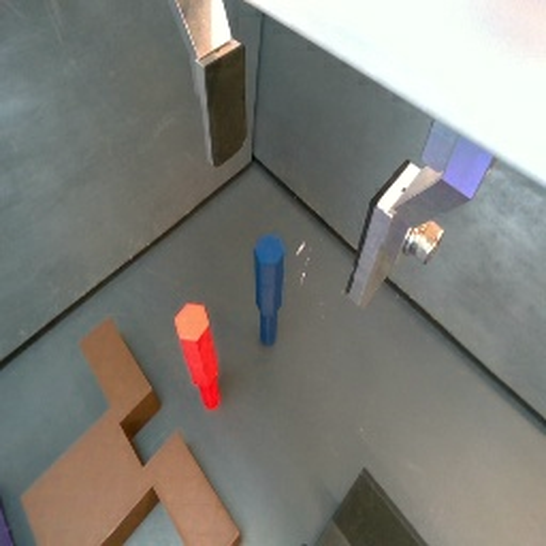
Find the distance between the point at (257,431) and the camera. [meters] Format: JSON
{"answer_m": 0.283}
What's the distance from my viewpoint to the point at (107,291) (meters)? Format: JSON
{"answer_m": 0.349}
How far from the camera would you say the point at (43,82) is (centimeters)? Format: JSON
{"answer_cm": 31.0}
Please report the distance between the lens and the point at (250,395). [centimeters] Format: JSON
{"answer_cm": 29.8}
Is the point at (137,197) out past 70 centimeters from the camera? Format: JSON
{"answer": false}
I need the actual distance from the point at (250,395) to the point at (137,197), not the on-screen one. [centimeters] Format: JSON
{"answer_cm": 20.1}
